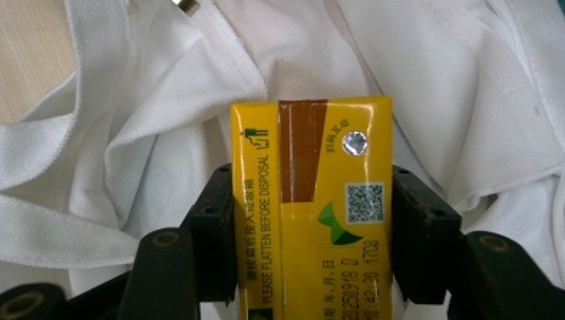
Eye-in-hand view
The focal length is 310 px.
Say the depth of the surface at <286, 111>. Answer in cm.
7 cm or so.

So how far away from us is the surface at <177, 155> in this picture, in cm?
Depth: 16 cm.

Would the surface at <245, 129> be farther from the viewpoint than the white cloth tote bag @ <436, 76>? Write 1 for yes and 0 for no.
0

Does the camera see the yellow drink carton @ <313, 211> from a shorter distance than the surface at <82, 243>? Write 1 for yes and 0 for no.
1

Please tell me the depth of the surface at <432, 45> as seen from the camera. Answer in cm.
The camera is 16 cm from the surface at <432, 45>.

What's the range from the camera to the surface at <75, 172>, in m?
Its depth is about 0.14 m.

